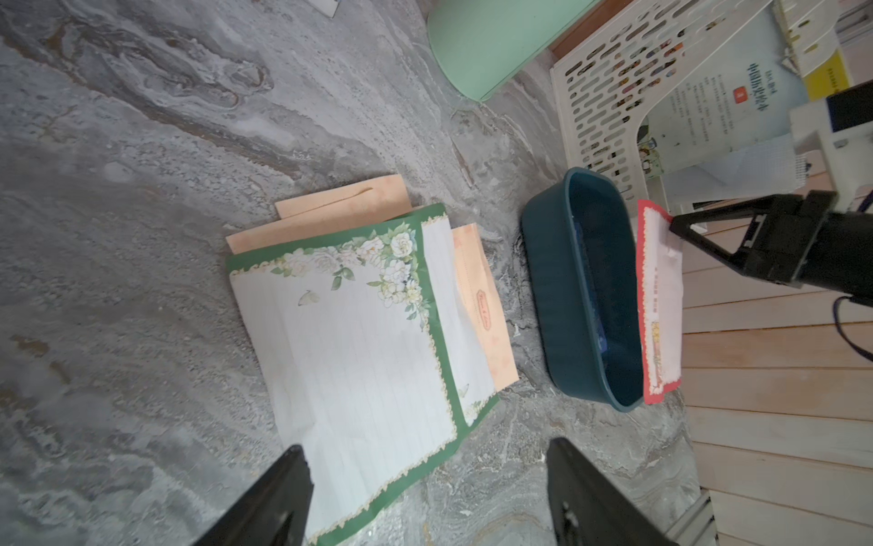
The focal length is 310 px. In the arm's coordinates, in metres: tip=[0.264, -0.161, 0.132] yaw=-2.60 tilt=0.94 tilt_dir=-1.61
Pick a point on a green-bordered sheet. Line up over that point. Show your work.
Green-bordered sheet: at (371, 357)
Spot straight below the gripper: (316, 414)
Gap right in the image ≈ 0.030 m
Gap up in the image ≈ 0.031 m
Image right, in the arm's axes = (cos(yaw), sin(yaw)) = (cos(-2.60), sin(-2.60)) = (-0.857, -0.516)
Image up, in the arm's axes = (-sin(yaw), cos(yaw)) = (0.516, -0.857)
Move = gap right * image right + gap up * image up = 0.030 * (-0.857, -0.516) + 0.031 * (0.516, -0.857) = (-0.010, -0.042) m
Goal = tip + move = (0.264, -0.161) + (-0.010, -0.042) = (0.254, -0.203) m
Length of the move = sqrt((-0.010)^2 + (-0.042)^2) = 0.043 m
Lined up before the move (within 0.02 m)? 0.043 >= 0.02, so no
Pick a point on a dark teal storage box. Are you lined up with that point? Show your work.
Dark teal storage box: at (583, 274)
Spot straight below the gripper: (316, 414)
Gap right in the image ≈ 0.223 m
Gap up in the image ≈ 0.105 m
Image right, in the arm's axes = (cos(yaw), sin(yaw)) = (cos(-2.60), sin(-2.60)) = (-0.857, -0.516)
Image up, in the arm's axes = (-sin(yaw), cos(yaw)) = (0.516, -0.857)
Move = gap right * image right + gap up * image up = 0.223 * (-0.857, -0.516) + 0.105 * (0.516, -0.857) = (-0.137, -0.205) m
Goal = tip + move = (0.264, -0.161) + (-0.137, -0.205) = (0.127, -0.366) m
Length of the move = sqrt((-0.137)^2 + (-0.205)^2) = 0.247 m
Lined up (within 0.02 m)? 0.247 >= 0.02, so no
